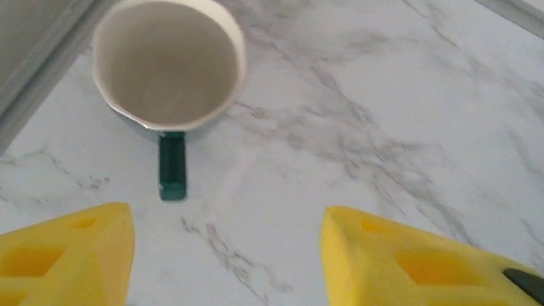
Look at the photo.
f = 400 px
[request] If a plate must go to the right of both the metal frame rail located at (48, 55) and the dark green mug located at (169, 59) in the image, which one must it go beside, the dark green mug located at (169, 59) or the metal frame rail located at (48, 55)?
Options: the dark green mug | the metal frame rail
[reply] the dark green mug
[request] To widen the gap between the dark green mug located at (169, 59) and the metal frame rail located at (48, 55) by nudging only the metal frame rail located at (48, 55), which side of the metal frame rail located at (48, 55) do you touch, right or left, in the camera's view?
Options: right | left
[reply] right
